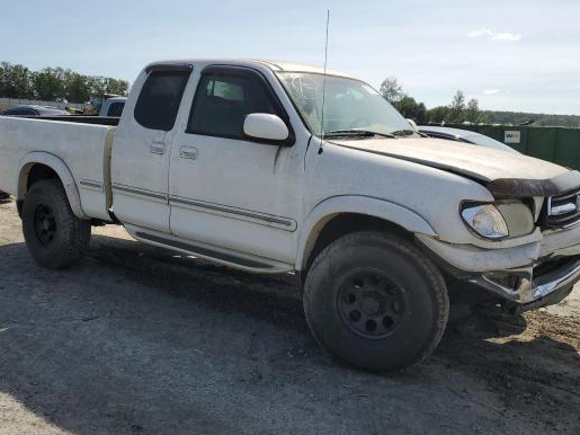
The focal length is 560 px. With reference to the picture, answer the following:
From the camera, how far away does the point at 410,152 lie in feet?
12.1

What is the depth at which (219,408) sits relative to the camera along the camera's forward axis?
3.21 metres

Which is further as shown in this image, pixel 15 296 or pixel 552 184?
pixel 15 296

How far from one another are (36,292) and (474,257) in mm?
3812

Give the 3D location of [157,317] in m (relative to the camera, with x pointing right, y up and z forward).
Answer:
(-1.07, -0.81, 4.57)

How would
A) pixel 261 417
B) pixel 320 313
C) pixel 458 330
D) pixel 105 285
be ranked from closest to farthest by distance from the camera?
pixel 261 417
pixel 320 313
pixel 458 330
pixel 105 285

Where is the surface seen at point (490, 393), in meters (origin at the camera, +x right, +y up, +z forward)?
(1.24, -1.09, 3.46)

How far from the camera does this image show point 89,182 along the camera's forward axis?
5.20m

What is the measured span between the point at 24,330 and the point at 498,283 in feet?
11.0

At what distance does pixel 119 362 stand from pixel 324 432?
4.99 ft

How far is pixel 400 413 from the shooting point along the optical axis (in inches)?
126

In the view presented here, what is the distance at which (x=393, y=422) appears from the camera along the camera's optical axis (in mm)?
3109

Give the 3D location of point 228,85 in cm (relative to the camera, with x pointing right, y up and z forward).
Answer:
(-49, 104, 441)

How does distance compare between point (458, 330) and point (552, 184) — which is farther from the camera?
point (458, 330)

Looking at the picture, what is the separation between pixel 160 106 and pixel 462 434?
341cm

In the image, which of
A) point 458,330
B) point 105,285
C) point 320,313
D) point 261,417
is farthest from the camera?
point 105,285

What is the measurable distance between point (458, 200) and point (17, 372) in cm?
290

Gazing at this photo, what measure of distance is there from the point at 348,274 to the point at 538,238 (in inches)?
48.0

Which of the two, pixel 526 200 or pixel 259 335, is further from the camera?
pixel 259 335

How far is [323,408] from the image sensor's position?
3228 millimetres

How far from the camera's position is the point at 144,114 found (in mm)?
4843

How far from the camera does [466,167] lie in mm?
3396

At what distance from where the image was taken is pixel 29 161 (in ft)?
18.7
